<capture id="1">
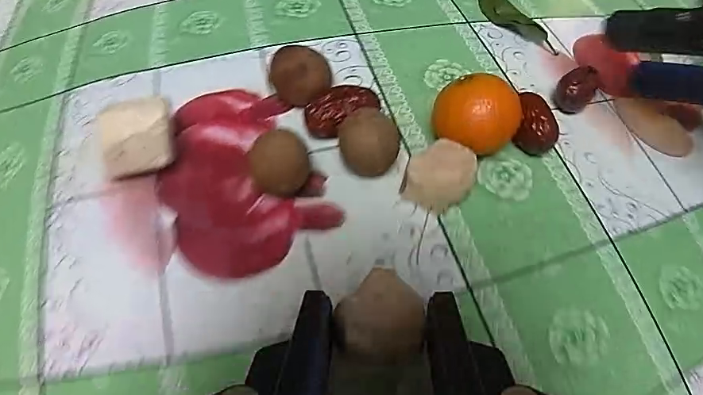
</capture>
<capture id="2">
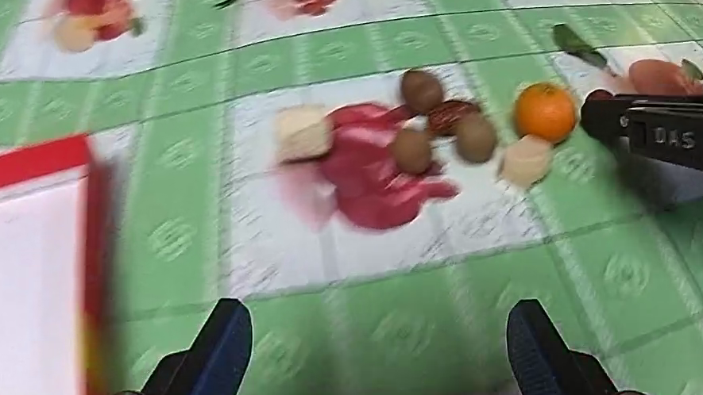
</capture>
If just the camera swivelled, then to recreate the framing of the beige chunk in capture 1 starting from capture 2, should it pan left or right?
right

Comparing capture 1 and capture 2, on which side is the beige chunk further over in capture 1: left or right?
left

